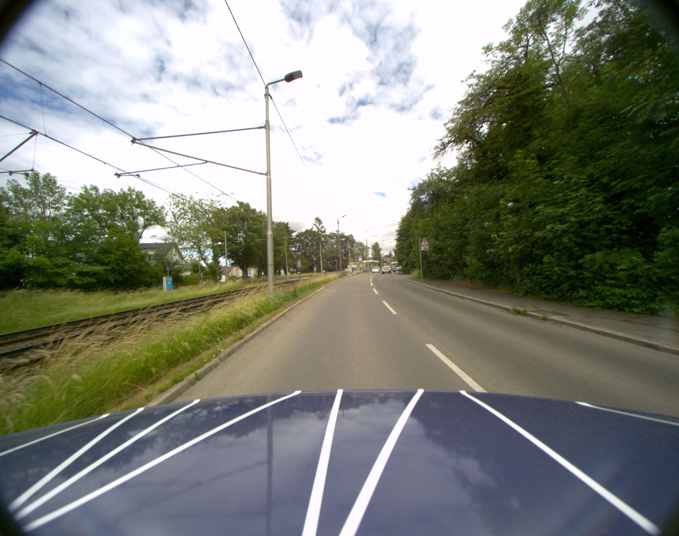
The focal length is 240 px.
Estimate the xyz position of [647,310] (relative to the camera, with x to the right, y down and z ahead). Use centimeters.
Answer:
(726, 95, 563)

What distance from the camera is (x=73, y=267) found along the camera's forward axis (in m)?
25.9

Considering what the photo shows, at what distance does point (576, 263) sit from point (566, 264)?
0.28m

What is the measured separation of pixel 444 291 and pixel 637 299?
759cm

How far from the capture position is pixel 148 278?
120 ft

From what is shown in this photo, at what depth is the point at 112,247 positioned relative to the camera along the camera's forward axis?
30619mm

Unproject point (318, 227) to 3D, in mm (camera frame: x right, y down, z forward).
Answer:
(-7042, -13401, 74240)

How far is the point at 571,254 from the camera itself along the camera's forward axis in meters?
7.11

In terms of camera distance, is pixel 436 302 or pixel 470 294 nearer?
pixel 436 302

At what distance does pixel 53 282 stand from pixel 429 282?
129 ft

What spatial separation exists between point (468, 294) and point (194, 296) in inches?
849

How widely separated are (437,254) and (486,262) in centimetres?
627

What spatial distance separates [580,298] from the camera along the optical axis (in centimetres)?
733

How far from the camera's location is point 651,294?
18.6ft

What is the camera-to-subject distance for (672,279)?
534 cm

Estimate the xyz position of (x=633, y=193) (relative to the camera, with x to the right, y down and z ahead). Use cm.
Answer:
(719, -190, 586)

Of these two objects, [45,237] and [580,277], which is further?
[45,237]

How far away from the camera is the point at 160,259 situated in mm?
44100

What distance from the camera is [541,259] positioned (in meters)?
8.28

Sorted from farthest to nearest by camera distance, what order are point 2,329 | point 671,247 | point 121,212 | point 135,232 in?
point 135,232, point 121,212, point 2,329, point 671,247

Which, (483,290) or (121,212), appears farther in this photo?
(121,212)

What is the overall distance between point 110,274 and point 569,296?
41729mm

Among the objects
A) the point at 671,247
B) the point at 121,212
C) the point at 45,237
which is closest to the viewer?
the point at 671,247
